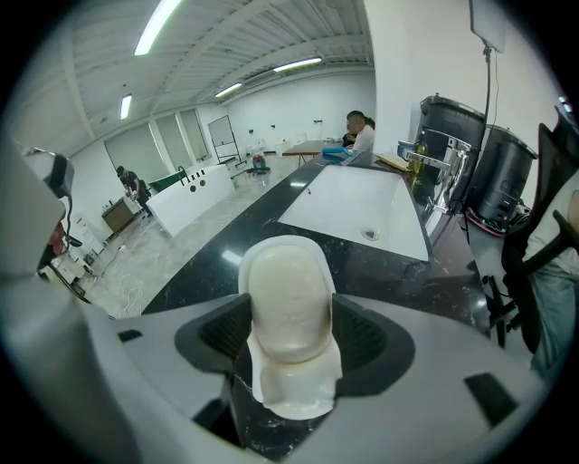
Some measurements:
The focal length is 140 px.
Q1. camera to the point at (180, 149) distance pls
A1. 3.64 m

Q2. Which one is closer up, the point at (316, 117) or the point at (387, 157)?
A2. the point at (387, 157)

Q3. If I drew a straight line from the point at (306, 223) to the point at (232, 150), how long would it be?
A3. 5.34 m

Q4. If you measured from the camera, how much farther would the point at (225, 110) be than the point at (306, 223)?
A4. 3.94 m

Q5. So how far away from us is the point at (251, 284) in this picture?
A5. 0.10 m

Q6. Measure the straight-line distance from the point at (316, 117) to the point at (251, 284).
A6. 4.99 m

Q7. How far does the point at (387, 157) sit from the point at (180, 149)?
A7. 5.79 m

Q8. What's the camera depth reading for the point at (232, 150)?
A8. 4.35 m

